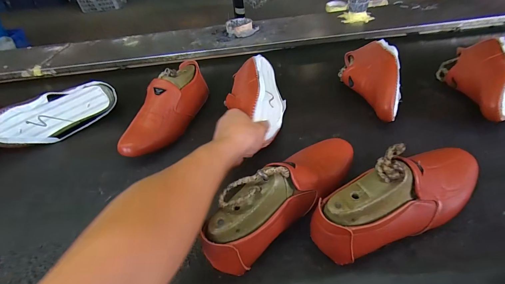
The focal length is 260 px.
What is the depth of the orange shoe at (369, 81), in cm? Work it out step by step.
Edges: (383, 39), (383, 121)
Real size across the view ≈ 17.6 cm
Size in the image = 121 - 39 = 82 px
Depth = focal length × real size / size in the image = 260 × 17.6 / 82 = 55.8 cm
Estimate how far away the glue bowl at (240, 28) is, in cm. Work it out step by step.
Edges: (226, 30), (259, 27)
Real size across the view ≈ 10.7 cm
Size in the image = √((259 - 226)² + (30 - 27)²) = 33 px
Depth = focal length × real size / size in the image = 260 × 10.7 / 33 = 84.3 cm
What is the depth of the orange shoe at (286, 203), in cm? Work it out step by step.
Edges: (210, 264), (344, 139)
Real size across the view ≈ 25.0 cm
Size in the image = √((344 - 210)² + (264 - 139)²) = 183 px
Depth = focal length × real size / size in the image = 260 × 25.0 / 183 = 35.5 cm
